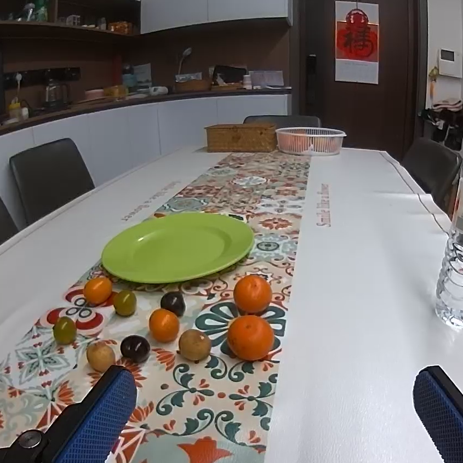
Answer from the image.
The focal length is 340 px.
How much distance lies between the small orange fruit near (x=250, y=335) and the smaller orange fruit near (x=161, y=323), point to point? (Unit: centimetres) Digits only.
8.7
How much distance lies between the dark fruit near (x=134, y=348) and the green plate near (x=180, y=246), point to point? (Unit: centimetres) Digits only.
23.2
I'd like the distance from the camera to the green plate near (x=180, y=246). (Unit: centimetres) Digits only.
48.2
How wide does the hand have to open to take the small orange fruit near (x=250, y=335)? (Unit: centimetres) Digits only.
4.0
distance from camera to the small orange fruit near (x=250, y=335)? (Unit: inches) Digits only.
11.0
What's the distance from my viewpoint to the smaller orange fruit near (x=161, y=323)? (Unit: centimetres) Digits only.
29.9
